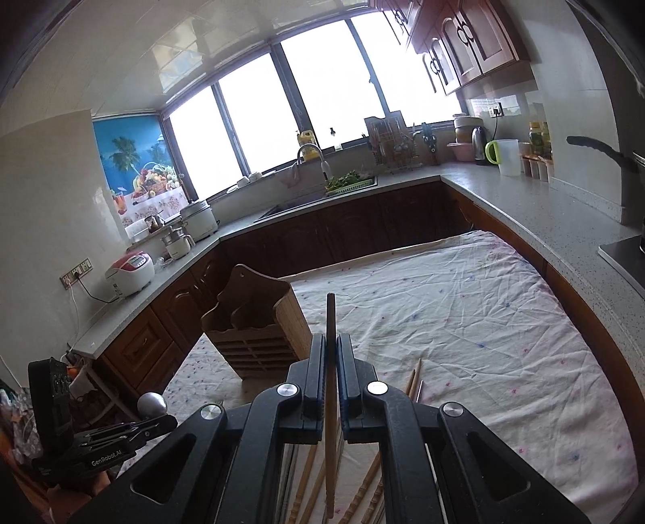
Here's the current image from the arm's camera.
true distance the red-and-white rice cooker at (x=131, y=272) to the green handle at (x=491, y=152) - 185 cm
true distance the grey countertop at (x=504, y=194) to the curved faucet at (x=325, y=167) - 126 cm
true distance the white pot at (x=198, y=220) to the spot at (x=540, y=300) - 205 cm
true distance the spot at (x=504, y=359) to the spot at (x=336, y=71) - 215 cm
true distance the spot at (x=231, y=401) to the spot at (x=254, y=308) - 17 cm
true distance the spot at (x=388, y=235) to the spot at (x=325, y=247) - 38 cm
